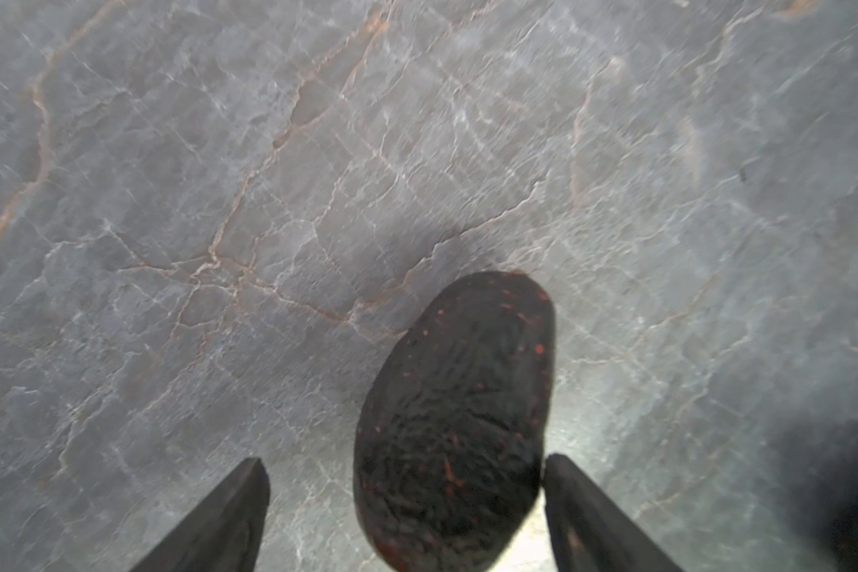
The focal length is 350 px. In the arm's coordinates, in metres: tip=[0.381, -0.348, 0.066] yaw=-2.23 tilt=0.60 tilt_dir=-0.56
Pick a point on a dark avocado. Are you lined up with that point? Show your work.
Dark avocado: at (448, 448)
Spot straight below the gripper: (393, 482)
Gap right in the picture ≈ 0.015 m
Gap up in the picture ≈ 0.009 m
Picture right, in the arm's axes = (cos(yaw), sin(yaw)) = (cos(-2.23), sin(-2.23)) = (-0.612, -0.790)
Picture up, in the arm's axes = (-sin(yaw), cos(yaw)) = (0.790, -0.612)
Move = gap right × picture right + gap up × picture up = 0.015 × (-0.612, -0.790) + 0.009 × (0.790, -0.612) = (-0.002, -0.017) m
Goal = tip + move = (0.381, -0.348) + (-0.002, -0.017) = (0.379, -0.365) m
Length of the move = √((-0.002)² + (-0.017)²) = 0.017 m
Lined up (within 0.02 m)? 0.017 < 0.02, so yes
